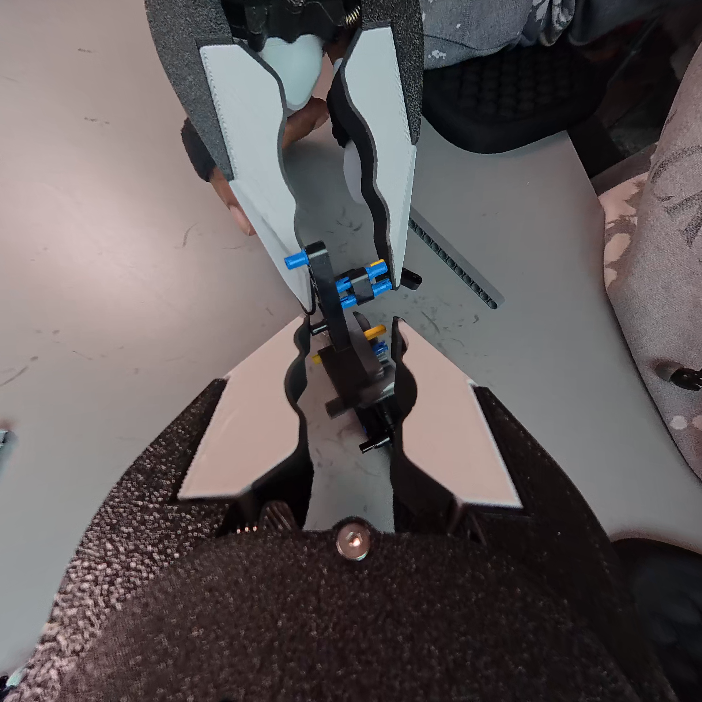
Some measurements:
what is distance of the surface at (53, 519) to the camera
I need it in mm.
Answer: It's about 139 millimetres away.
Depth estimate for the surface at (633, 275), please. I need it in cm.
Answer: It's about 19.1 centimetres away.
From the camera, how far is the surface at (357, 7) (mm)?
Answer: About 112 millimetres from the camera.
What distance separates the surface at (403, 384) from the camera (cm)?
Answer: I'd say 10.2 centimetres.
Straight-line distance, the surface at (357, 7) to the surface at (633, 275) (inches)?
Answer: My estimate is 8.4 inches.
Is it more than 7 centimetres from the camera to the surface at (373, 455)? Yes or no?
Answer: Yes
